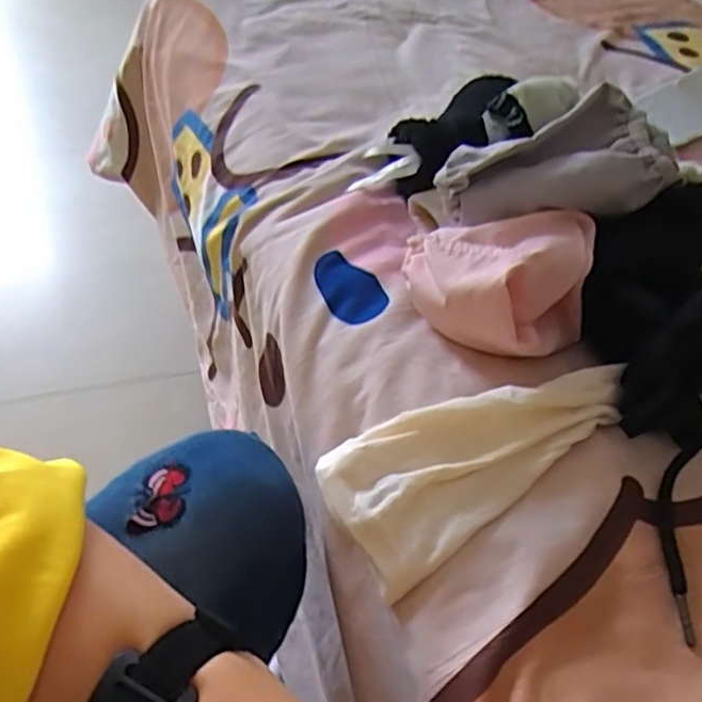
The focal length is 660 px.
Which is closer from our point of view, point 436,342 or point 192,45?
point 436,342

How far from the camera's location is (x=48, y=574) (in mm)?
252

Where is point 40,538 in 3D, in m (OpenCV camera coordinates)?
(-0.122, 0.073, 0.258)

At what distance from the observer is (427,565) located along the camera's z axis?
1.042 ft

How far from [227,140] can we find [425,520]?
37.6 cm

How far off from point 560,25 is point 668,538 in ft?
1.936

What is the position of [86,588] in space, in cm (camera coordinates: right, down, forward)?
(-10.5, 9.4, 26.1)

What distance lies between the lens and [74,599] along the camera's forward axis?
257 mm

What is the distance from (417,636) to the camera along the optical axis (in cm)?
31.2

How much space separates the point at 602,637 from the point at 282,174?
1.252ft

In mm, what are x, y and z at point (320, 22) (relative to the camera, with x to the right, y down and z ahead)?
(-31, -332, 667)

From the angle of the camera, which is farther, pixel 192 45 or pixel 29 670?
pixel 192 45

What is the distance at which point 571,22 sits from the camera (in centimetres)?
71.9

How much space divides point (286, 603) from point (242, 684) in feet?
0.462

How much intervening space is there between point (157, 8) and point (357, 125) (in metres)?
0.309

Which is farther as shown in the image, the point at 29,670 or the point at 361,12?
the point at 361,12

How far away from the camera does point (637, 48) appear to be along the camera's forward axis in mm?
692

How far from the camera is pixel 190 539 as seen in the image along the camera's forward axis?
0.321 metres

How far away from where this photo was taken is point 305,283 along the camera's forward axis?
1.425 feet

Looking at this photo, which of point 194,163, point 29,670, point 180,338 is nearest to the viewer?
point 29,670

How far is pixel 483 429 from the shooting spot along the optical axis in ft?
1.122

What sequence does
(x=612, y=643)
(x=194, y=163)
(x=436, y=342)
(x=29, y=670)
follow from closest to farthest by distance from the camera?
(x=29, y=670)
(x=612, y=643)
(x=436, y=342)
(x=194, y=163)

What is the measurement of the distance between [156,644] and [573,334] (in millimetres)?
283
